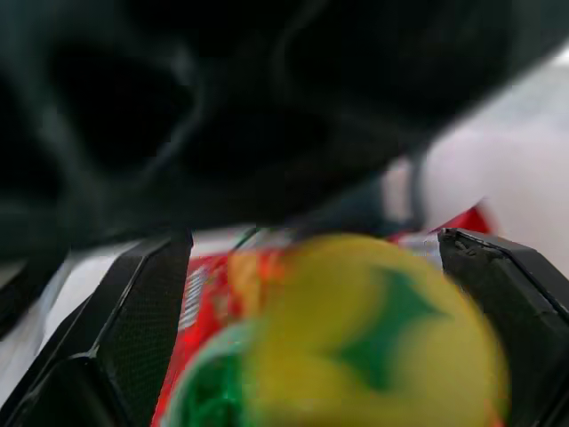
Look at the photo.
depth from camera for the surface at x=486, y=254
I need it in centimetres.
Roughly 7.8 cm.
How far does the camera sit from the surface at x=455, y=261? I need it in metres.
Maybe 0.090 m.
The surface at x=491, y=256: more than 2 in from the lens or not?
Yes
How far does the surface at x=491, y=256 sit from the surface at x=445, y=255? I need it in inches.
Best guess: 0.7 in.
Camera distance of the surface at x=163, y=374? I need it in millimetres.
The depth is 77 mm.
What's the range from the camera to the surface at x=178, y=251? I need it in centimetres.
Its depth is about 9.2 cm.
